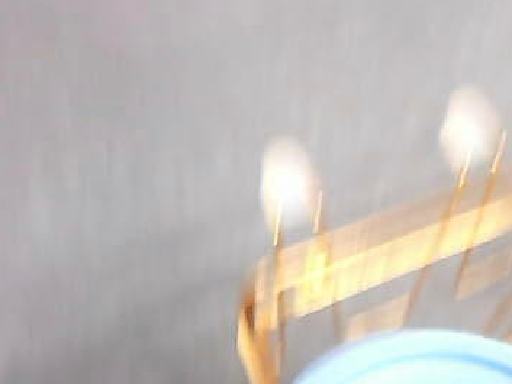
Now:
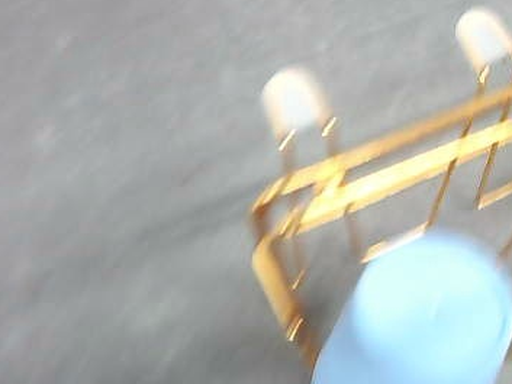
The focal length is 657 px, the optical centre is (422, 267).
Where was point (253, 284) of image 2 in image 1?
[234, 367]
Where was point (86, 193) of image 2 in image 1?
[75, 272]
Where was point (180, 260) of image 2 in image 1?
[164, 341]
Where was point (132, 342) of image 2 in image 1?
out of view
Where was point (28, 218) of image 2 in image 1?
[16, 295]
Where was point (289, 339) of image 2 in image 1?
out of view
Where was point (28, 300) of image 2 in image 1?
[10, 378]
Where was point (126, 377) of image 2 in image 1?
out of view
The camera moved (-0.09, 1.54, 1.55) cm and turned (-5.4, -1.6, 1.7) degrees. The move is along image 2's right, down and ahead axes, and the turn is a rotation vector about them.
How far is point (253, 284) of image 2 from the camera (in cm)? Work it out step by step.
Match in image 1: (234, 367)
Lens distortion: small
Without the rotation = (234, 367) rotated by (5.4, 1.6, -1.7) degrees = (258, 309)
Shift in y = 309 - 284 = 25 px
Pixels from centre = 309 - 267 = 42 px
Depth = (focal length · move down - pixels from centre · move ahead) / shift = (657 · 1.54 - 42 · 1.55) / 25 = (1011.78 - 65.1) / 25 = 946.68 / 25 = 37.9 cm
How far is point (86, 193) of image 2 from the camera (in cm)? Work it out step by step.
Match in image 1: (75, 272)
Lens distortion: small
Without the rotation = (75, 272) rotated by (5.4, 1.6, -1.7) degrees = (97, 220)
Shift in y = 220 - 193 = 27 px
Pixels from centre = 220 - 267 = -47 px
Depth = (focal length · move down - pixels from centre · move ahead) / shift = (657 · 1.54 - (-47) · 1.55) / 27 = (1011.78 - (-72.85)) / 27 = 1084.63 / 27 = 40.2 cm
